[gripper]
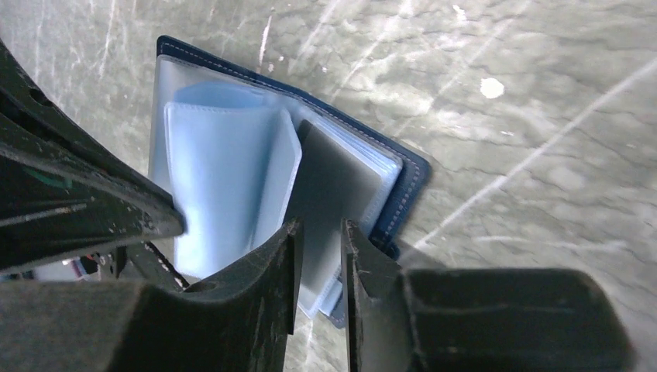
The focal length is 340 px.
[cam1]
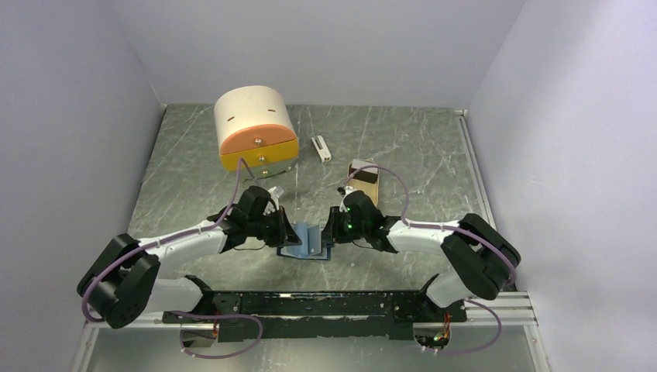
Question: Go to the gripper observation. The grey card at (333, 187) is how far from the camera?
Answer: ~16.2 cm

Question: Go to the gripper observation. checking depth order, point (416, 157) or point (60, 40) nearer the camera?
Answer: Point (416, 157)

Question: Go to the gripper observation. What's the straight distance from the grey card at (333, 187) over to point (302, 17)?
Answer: ~8.4 cm

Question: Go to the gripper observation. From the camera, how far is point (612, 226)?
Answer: ~10.8 cm

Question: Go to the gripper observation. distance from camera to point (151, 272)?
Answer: ~31.7 cm

